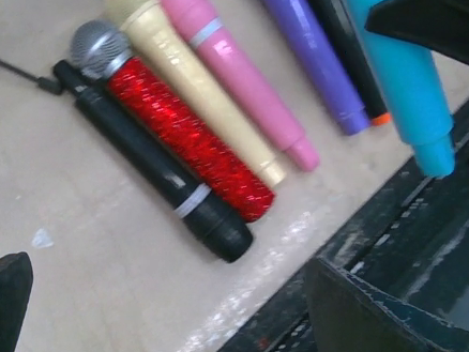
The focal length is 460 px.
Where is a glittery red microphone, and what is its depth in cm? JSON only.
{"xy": [103, 58], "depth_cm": 39.3}
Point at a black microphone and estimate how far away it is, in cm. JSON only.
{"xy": [208, 214], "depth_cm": 40.3}
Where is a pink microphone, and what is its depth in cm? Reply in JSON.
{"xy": [188, 8], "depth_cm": 42.9}
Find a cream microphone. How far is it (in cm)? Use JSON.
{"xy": [135, 13], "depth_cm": 40.6}
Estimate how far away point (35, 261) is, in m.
0.393
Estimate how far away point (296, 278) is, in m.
0.462
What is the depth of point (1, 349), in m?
0.124
